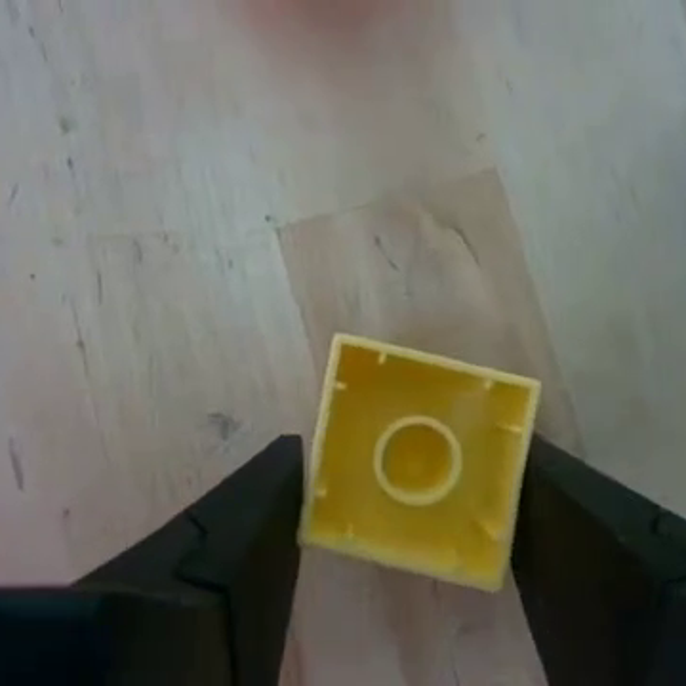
Confirm or deny: the yellow brick is wider than 20 millimetres. (Y/N)
=> Y
Depth of the yellow brick from the viewer? No need to be exact. Tell me briefly.
=> The camera sees the yellow brick at a depth of 93 millimetres.
